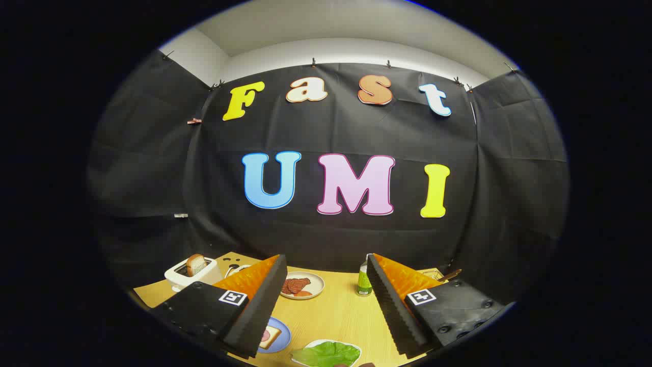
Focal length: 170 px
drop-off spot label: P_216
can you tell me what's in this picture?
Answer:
a fisheye view of a two-fingered gripper over a wooden table with food items on it, in front of a black cloth backdrop with colorful letters spelling fast umi.
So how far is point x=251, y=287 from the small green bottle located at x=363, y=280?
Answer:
50.4 centimeters
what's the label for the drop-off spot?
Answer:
the drop-off spot is labeled P_216.
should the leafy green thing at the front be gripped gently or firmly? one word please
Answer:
gently
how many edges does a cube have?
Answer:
a cube has 12 edges.
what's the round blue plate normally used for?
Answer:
serving food
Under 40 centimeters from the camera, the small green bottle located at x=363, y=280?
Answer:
no
